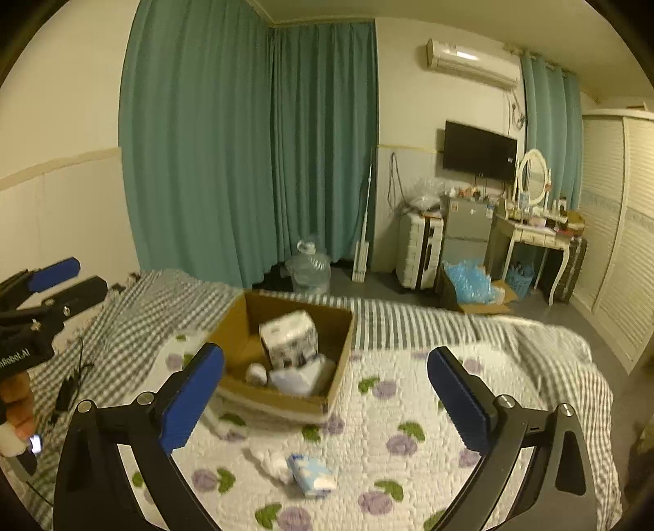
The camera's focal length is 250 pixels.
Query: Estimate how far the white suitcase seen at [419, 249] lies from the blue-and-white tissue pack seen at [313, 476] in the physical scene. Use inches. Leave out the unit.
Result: 68.8
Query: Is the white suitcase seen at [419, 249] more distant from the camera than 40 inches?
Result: yes
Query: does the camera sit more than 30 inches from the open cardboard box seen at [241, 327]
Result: no
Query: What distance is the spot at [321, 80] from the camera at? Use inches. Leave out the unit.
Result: 68.3
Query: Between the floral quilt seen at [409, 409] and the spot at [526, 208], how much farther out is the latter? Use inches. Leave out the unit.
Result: 50.7
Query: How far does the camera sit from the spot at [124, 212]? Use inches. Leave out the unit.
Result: 25.8
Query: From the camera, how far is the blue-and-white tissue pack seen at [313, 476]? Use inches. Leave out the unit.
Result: 9.7
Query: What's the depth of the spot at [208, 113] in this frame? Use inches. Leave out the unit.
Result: 42.5
